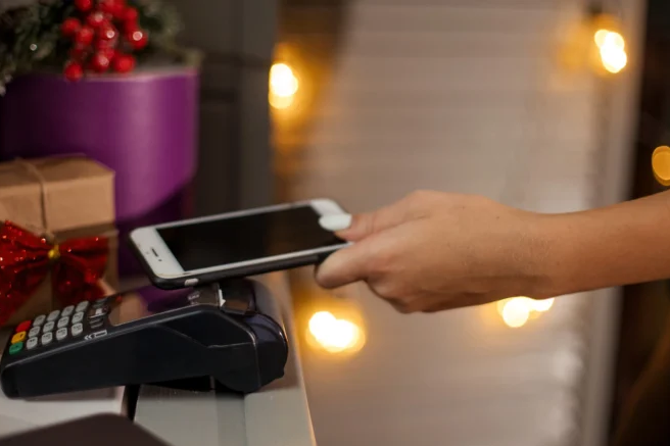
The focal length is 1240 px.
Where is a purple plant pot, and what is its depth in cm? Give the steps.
Position in the image: (113, 136)
Edge pixels: (5, 95), (195, 166)
Span in pixels = √((195 − 5)² + (166 − 95)²) = 203 px
True span ≈ 14.1 cm
Distance from the camera = focal length × true span ÷ span in pixels = 1240 × 14.1 ÷ 203 = 86.1 cm
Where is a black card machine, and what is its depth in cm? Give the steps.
Position in the image: (149, 341)
Edge pixels: (2, 357), (282, 329)
Span in pixels = √((282 − 2)² + (357 − 329)²) = 281 px
True span ≈ 15.9 cm
Distance from the camera = focal length × true span ÷ span in pixels = 1240 × 15.9 ÷ 281 = 70.2 cm
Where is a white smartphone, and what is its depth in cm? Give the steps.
Position in the image: (237, 244)
Edge pixels: (141, 258), (345, 213)
Span in pixels = √((345 − 141)² + (258 − 213)²) = 209 px
True span ≈ 13.4 cm
Distance from the camera = focal length × true span ÷ span in pixels = 1240 × 13.4 ÷ 209 = 79.5 cm
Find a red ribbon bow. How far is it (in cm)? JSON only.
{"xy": [37, 265], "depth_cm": 77.2}
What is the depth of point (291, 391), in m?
0.720
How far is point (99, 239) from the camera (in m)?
0.793
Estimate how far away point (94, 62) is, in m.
0.832
